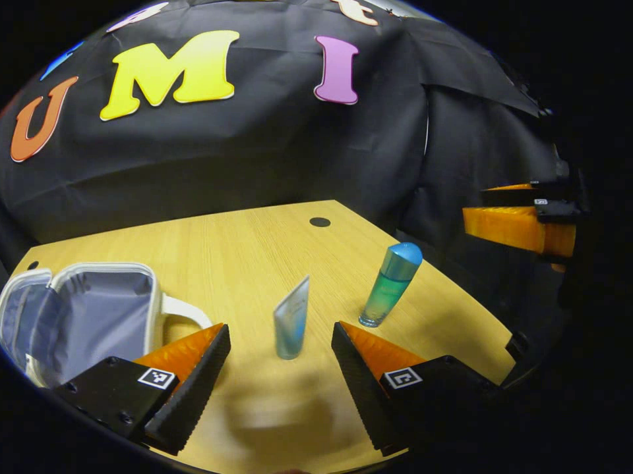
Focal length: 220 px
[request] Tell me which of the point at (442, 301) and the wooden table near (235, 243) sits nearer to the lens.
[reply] point at (442, 301)
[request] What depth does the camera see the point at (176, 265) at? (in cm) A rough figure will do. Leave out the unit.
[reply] 30
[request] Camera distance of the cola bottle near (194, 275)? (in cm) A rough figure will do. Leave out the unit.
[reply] Not visible
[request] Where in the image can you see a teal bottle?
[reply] (391, 284)
